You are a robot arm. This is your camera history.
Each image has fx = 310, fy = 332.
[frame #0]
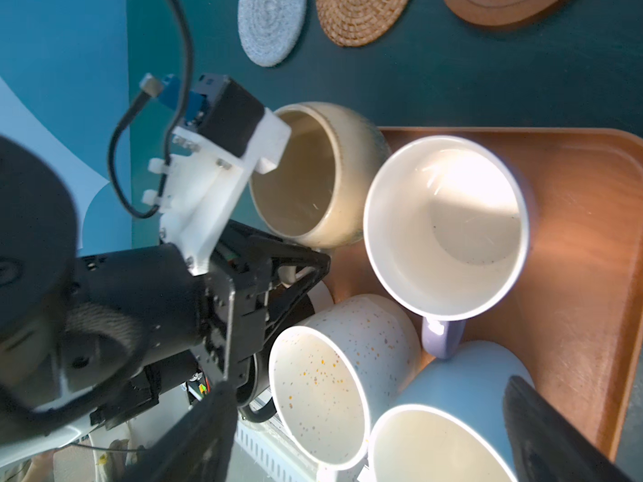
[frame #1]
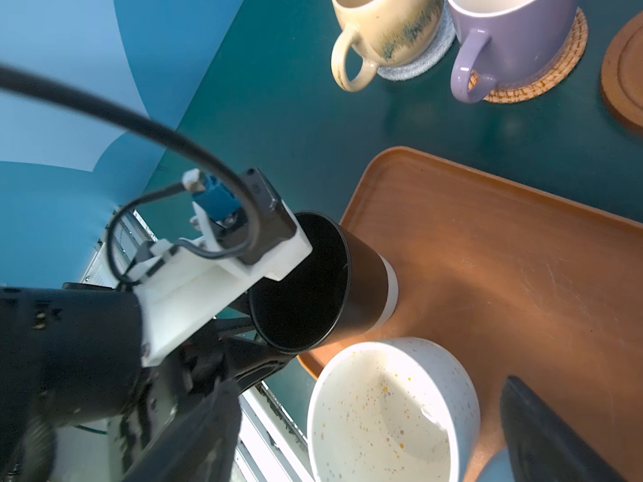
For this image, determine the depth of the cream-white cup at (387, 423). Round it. about 10 inches
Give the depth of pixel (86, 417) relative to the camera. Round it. about 6 inches
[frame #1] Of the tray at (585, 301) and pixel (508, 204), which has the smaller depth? the tray at (585, 301)
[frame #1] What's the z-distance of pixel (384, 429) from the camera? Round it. about 9 inches
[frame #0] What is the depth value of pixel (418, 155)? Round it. about 6 inches
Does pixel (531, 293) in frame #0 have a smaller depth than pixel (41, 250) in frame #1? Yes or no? yes
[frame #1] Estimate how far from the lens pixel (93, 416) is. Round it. about 6 inches
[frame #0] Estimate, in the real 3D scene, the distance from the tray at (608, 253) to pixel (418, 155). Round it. about 5 inches
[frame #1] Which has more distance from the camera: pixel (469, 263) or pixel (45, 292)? pixel (469, 263)
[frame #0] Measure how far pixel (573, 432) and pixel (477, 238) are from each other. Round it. about 6 inches
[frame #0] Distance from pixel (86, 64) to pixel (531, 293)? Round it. about 28 inches
